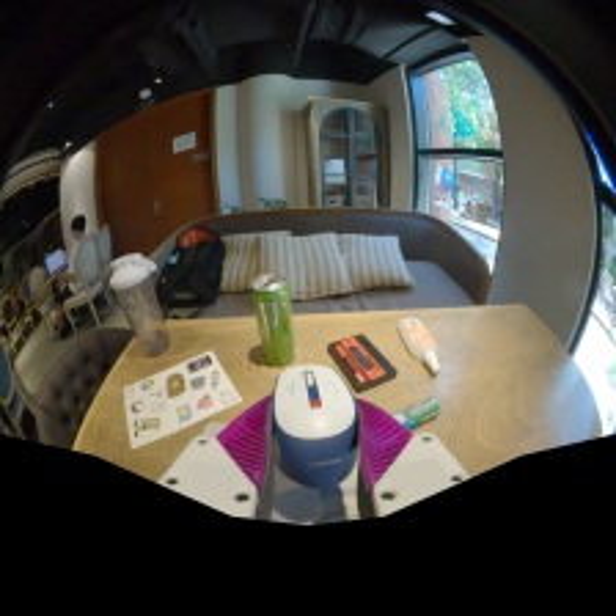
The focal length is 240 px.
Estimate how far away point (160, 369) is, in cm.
40.6
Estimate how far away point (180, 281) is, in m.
1.083
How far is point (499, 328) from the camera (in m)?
0.465
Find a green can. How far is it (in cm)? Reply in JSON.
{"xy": [270, 298], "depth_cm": 35.1}
